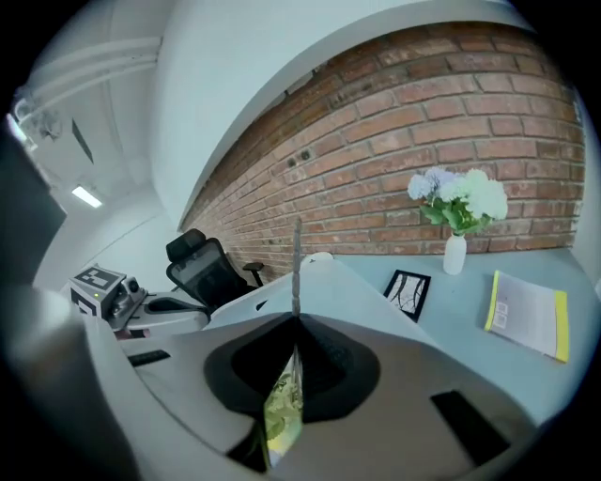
How far is the spot at x=260, y=320 from where the picture was taken? (Unit: mm)
94 mm.
Tell me the distance from the camera to the spot at x=401, y=218. (Unit: mm)
399 mm.
Depth of the spot at x=265, y=109 from the viewer? (Unit: mm)
411 mm.
